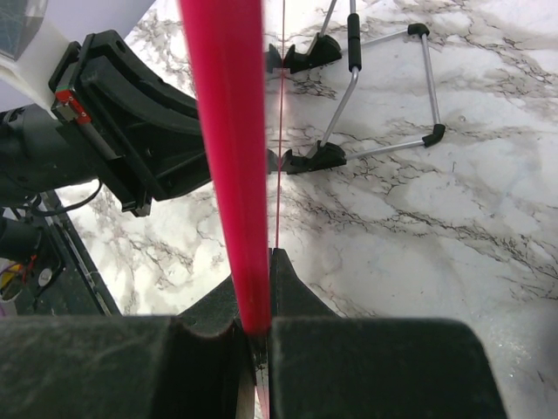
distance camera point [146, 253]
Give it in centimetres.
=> That's 45.4 centimetres.
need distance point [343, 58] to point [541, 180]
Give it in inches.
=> I get 10.1 inches.
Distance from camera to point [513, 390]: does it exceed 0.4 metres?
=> no
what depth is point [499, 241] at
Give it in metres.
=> Its depth is about 0.276 metres.
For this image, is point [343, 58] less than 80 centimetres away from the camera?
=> yes
